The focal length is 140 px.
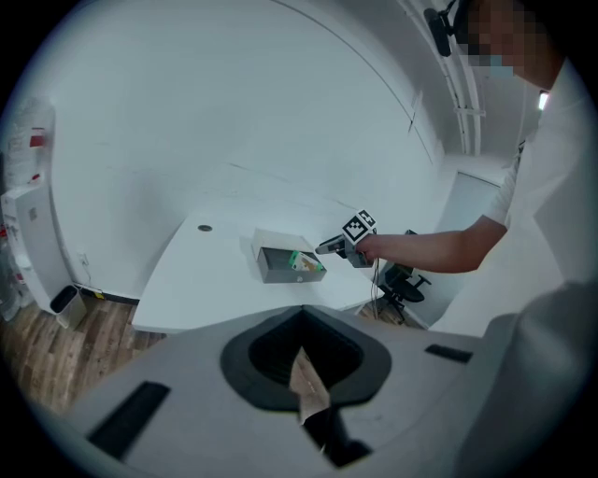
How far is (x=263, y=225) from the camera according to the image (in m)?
0.820

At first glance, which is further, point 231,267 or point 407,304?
point 407,304

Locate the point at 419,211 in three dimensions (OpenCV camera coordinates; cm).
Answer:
(173.0, -38.1, 166.4)

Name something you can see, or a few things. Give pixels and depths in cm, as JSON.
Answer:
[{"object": "open box", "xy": [277, 272], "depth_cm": 41.7}]

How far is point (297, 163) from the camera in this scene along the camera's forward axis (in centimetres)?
72.8

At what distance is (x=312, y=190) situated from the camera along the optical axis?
2.780ft

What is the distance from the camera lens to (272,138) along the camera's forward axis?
61.2 cm

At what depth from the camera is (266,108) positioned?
527 mm

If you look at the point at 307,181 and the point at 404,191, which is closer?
the point at 307,181

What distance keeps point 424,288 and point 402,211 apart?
4.308 ft

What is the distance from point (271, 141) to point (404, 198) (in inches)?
58.21

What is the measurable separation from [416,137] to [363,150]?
33.72 inches

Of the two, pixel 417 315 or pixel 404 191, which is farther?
pixel 417 315

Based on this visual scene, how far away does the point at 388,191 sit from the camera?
115.5cm

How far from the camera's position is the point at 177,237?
0.436 metres

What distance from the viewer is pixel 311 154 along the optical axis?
732 millimetres

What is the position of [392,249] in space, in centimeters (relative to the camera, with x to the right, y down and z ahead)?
(25.1, 3.2, 33.8)

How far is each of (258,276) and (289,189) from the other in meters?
0.538
